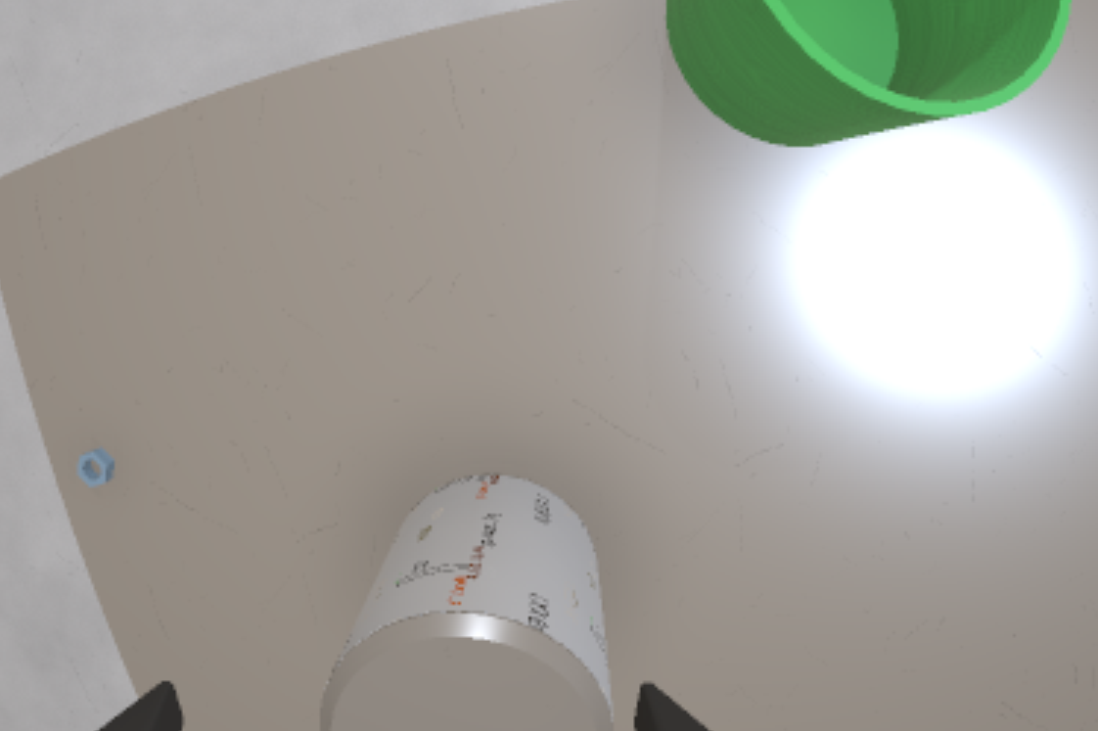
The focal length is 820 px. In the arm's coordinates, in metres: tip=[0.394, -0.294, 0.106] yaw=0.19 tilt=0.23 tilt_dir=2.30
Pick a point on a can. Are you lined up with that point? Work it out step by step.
Can: pixel (477, 670)
Spot straight below the gripper: (423, 643)
Error right in the image ~ 0.012 m
Error up in the image ~ -0.006 m
Image right, in the arm's axes = (cos(yaw), sin(yaw)) = (cos(0.19), sin(0.19)) = (0.982, 0.189)
Image up, in the arm's axes = (-sin(yaw), cos(yaw)) = (-0.189, 0.982)
Move = error right * image right + error up * image up = 0.012 * (0.982, 0.189) + (-0.006) * (-0.189, 0.982) = (0.013, -0.004) m
New position = tip + move = (0.394, -0.294) + (0.013, -0.004) = (0.407, -0.298) m
Distance to move = sqrt(0.013**2 + (-0.004)**2) = 0.014 m
Lined up (within 0.02 m)? 0.014 < 0.02, so yes
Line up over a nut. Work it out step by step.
Nut: pixel (89, 471)
Spot straight below the gripper: (423, 643)
Error right in the image ~ -0.149 m
Error up in the image ~ 0.002 m
Image right, in the arm's axes = (cos(yaw), sin(yaw)) = (cos(0.19), sin(0.19)) = (0.982, 0.189)
Image up, in the arm's axes = (-sin(yaw), cos(yaw)) = (-0.189, 0.982)
Move = error right * image right + error up * image up = -0.149 * (0.982, 0.189) + 0.002 * (-0.189, 0.982) = (-0.147, -0.026) m
New position = tip + move = (0.394, -0.294) + (-0.147, -0.026) = (0.247, -0.320) m
Distance to move = sqrt((-0.147)**2 + (-0.026)**2) = 0.149 m
Lined up to begin with (within 0.02 m)? 0.149 >= 0.02, so no
